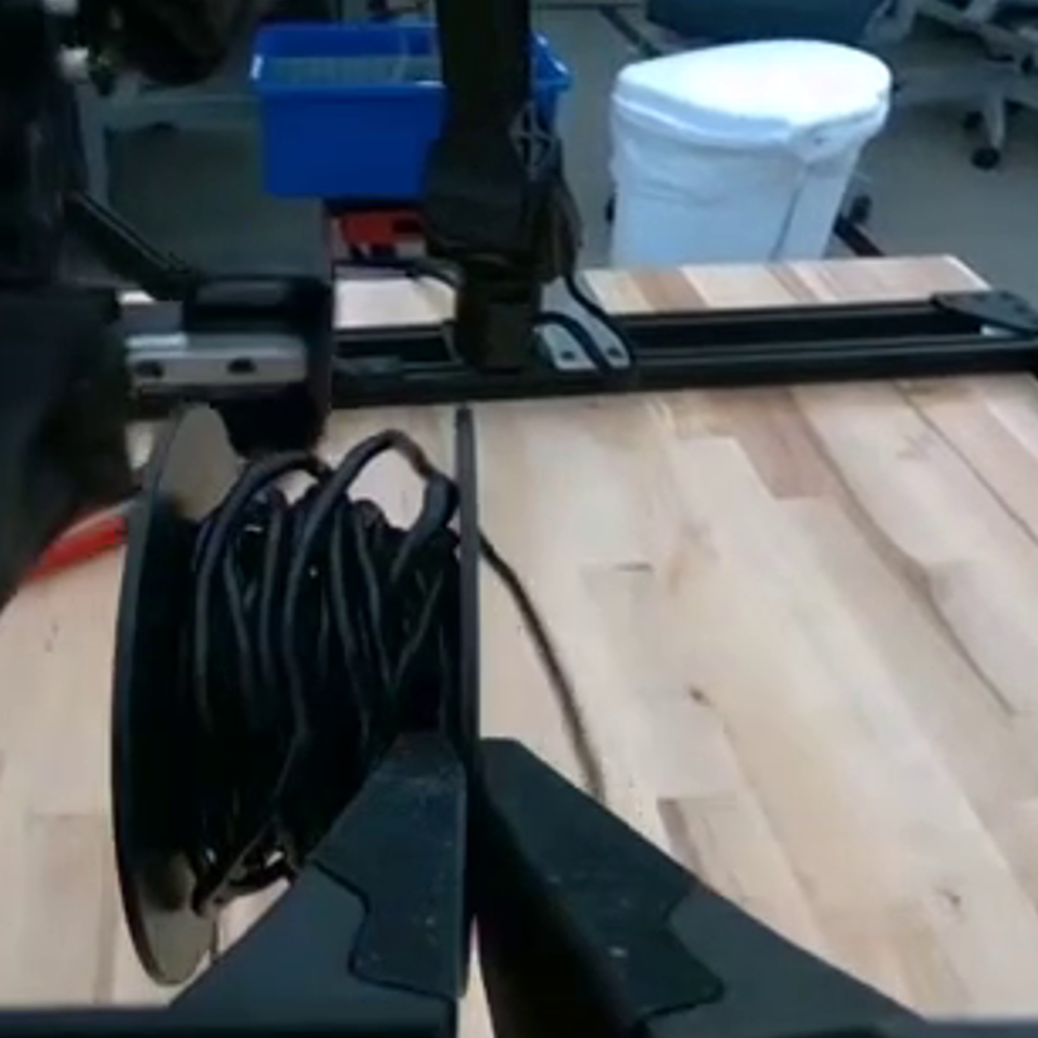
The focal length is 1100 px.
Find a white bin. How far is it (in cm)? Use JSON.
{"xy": [745, 116], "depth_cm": 164.0}
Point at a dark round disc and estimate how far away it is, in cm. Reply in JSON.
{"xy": [167, 911], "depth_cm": 12.1}
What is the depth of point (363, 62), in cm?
208.4
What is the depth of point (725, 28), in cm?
248.3
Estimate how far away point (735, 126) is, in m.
1.644
